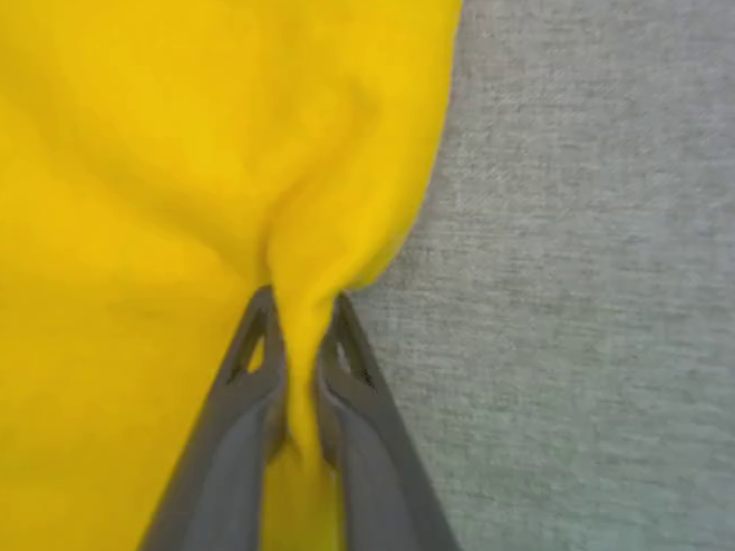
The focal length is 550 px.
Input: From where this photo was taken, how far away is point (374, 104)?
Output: 9.4 cm.
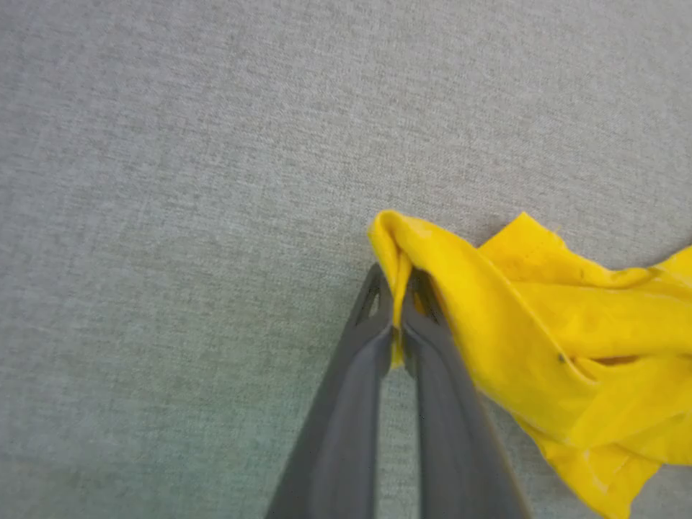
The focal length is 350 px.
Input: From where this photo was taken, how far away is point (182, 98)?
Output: 12.6 cm.
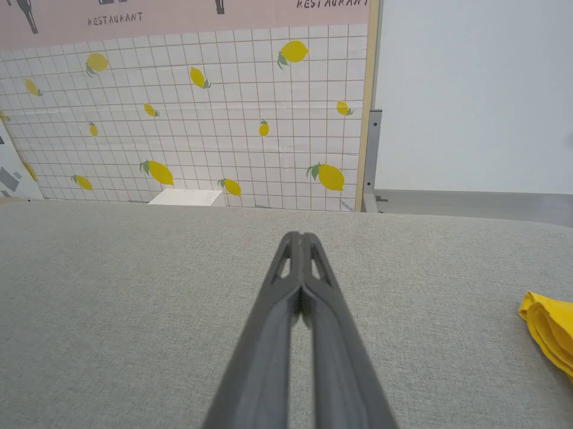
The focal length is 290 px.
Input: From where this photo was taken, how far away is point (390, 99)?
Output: 94.7 cm.
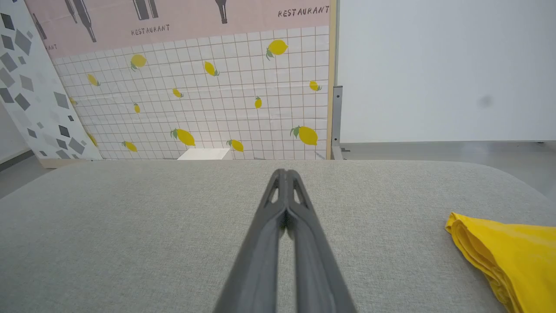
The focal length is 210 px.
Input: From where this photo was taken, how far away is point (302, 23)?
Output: 74.7 cm.
